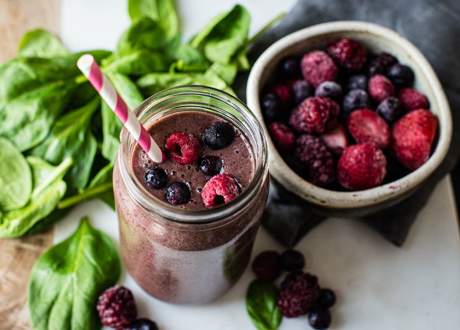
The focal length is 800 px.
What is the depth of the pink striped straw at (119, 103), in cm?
39.4
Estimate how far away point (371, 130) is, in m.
0.526
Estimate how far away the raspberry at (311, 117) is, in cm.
51.8
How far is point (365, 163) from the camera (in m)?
0.504
